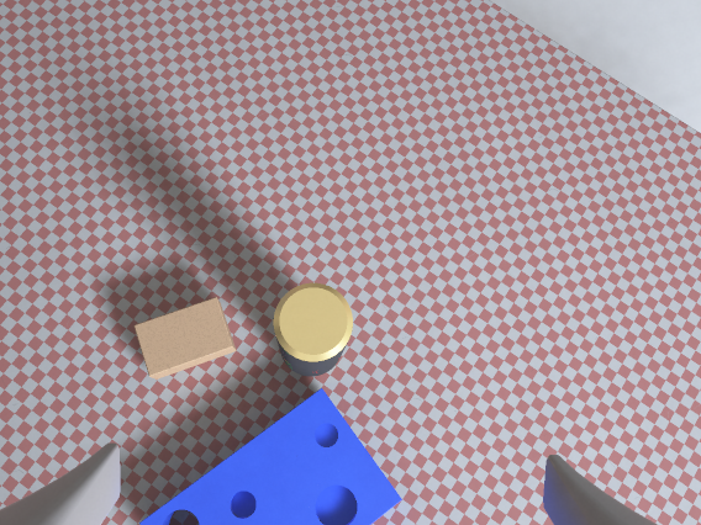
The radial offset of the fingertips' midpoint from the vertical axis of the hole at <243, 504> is 7 cm.
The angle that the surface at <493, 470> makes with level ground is 0 deg.
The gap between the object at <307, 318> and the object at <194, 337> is 4 cm.
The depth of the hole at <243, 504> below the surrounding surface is 1 cm.
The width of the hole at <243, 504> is 2 cm.
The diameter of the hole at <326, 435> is 2 cm.
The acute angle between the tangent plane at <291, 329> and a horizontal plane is 0 deg.
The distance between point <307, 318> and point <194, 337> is 14 cm.
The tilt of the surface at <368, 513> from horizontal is 0 deg.
